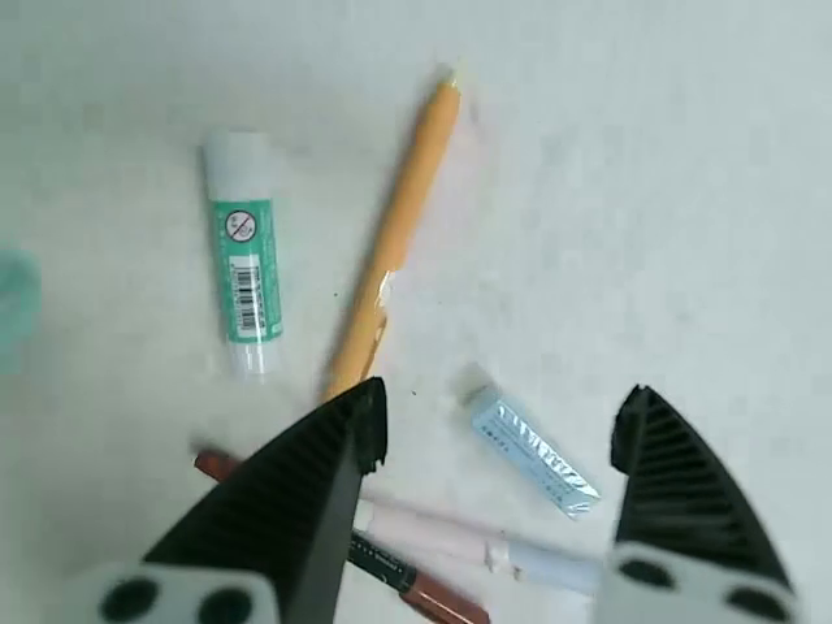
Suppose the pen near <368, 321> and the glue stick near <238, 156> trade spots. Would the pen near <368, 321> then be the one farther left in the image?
Yes.
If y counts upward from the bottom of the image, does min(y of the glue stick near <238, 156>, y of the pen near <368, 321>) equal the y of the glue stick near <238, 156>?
No.
